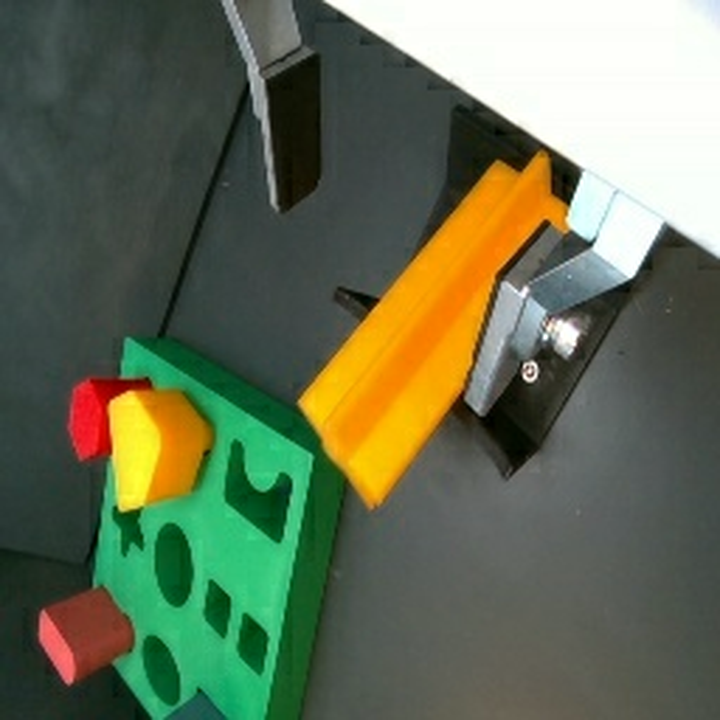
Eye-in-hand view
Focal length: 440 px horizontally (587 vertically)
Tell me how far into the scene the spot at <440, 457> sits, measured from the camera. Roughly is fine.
roughly 30 centimetres
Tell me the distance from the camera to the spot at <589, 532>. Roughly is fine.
roughly 25 centimetres
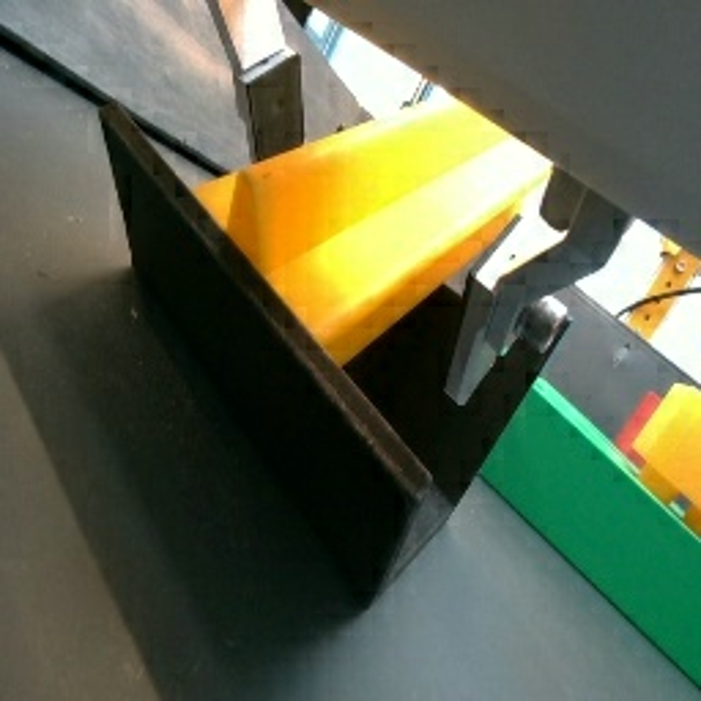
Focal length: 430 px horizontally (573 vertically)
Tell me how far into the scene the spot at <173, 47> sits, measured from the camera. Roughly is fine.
roughly 34 centimetres
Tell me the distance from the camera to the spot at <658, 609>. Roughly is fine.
roughly 23 centimetres
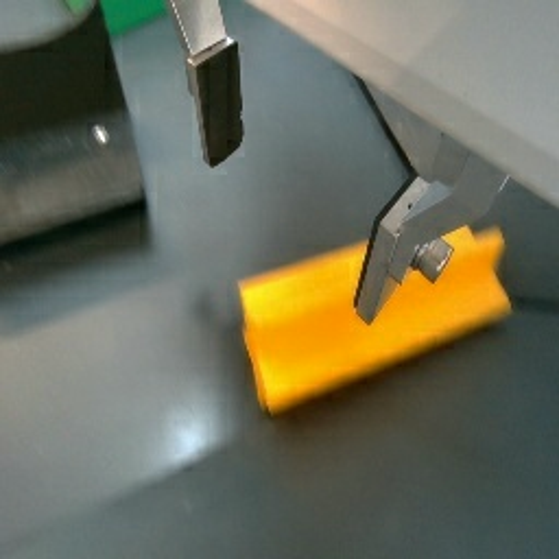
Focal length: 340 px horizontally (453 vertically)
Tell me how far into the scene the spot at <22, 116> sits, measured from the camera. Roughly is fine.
roughly 25 centimetres
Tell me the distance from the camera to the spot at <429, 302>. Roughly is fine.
roughly 19 centimetres
